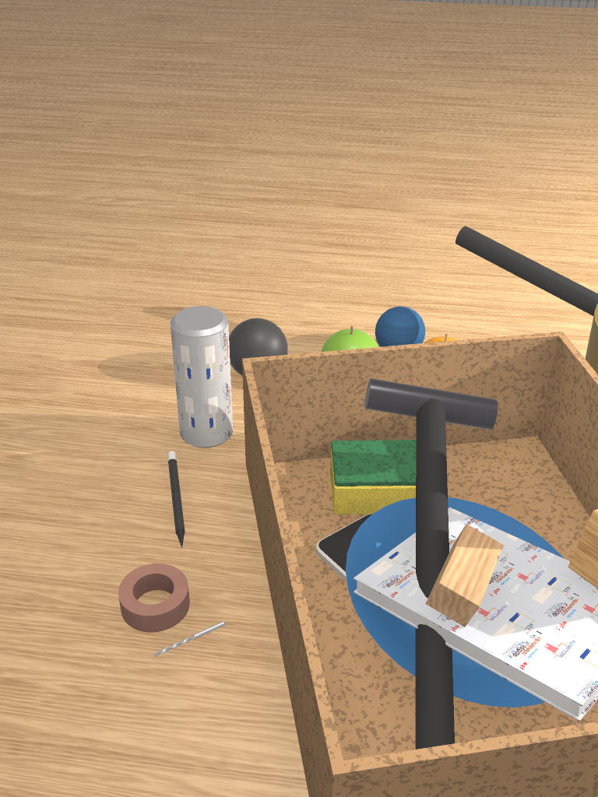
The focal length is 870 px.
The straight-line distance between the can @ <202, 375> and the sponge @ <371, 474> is 18 cm.
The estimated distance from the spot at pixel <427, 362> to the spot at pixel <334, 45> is 166 cm.
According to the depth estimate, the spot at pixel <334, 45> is 220 cm from the camera.
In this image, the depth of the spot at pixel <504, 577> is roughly 62 cm.
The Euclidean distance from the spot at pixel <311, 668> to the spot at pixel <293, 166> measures 114 cm.
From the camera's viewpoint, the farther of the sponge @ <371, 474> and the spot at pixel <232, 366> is the spot at pixel <232, 366>.
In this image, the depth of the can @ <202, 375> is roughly 80 cm.
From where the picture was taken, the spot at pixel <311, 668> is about 49 cm away.
